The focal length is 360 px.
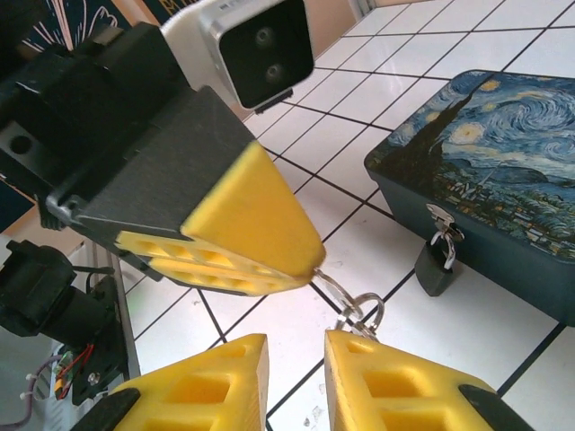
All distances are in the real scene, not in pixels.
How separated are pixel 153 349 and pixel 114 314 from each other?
0.331 feet

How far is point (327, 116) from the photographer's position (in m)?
0.538

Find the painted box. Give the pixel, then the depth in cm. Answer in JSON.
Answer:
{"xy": [503, 162], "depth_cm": 22.2}

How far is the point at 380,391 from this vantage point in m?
0.071

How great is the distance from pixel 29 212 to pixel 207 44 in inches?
26.87

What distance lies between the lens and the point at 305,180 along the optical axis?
45.5cm

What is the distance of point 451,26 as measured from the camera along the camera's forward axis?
1.715ft

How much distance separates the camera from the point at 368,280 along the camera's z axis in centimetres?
30.8

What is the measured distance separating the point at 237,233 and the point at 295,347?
231 millimetres

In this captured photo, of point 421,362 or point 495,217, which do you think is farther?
point 495,217

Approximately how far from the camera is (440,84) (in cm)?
44.0

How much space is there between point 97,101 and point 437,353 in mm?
245

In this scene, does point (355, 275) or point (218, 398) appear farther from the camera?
point (355, 275)

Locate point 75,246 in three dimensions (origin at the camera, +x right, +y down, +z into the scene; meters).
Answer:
(-0.430, 0.055, 0.714)

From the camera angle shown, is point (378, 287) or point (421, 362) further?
point (378, 287)

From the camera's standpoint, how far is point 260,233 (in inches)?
3.93

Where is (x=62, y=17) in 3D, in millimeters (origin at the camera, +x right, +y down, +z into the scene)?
(-363, -326, 567)

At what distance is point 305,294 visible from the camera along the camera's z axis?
1.096 feet

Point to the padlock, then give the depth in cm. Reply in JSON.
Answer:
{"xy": [436, 267], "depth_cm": 25.3}
